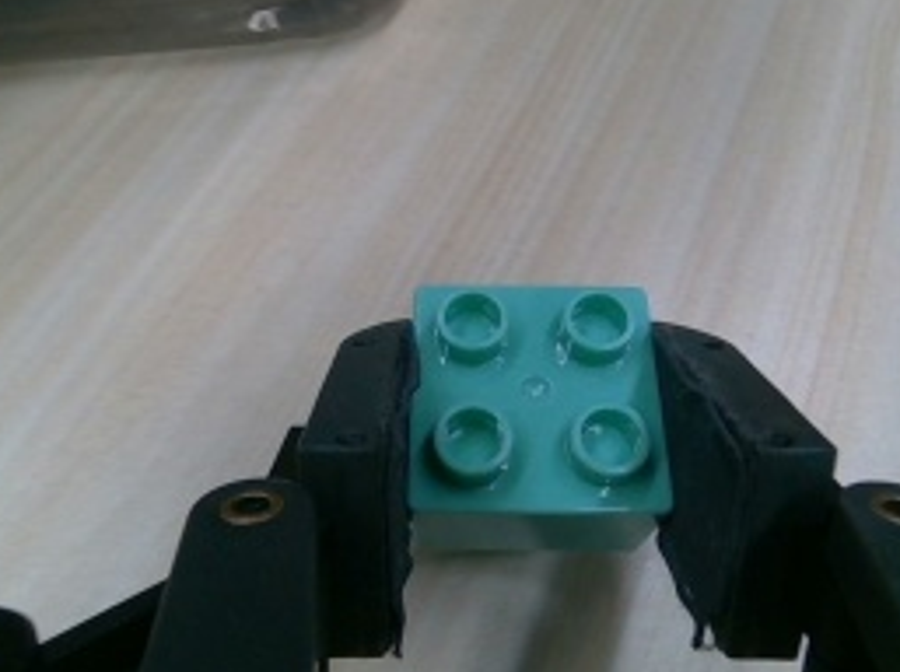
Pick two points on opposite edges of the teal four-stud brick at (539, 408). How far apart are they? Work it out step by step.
Real size ≈ 3.2 cm
Opposite edges: (539, 288), (539, 547)
Size in the image = 547 - 288 = 259 px
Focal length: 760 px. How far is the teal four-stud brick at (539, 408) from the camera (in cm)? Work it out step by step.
Depth = focal length × real size / size in the image = 760 × 3.2 / 259 = 9.4 cm
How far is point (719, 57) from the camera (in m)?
0.17
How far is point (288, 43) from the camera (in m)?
0.17
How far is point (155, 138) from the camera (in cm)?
15.1
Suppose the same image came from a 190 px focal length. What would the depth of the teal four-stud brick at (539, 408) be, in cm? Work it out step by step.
Depth = focal length × real size / size in the image = 190 × 3.2 / 259 = 2.3 cm
